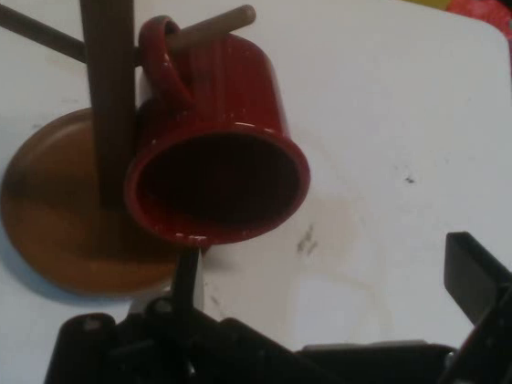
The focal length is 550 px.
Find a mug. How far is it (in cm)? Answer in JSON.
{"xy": [218, 173], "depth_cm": 36.3}
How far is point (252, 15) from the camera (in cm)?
25.6
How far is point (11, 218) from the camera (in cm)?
34.8
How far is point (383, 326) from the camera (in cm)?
35.3
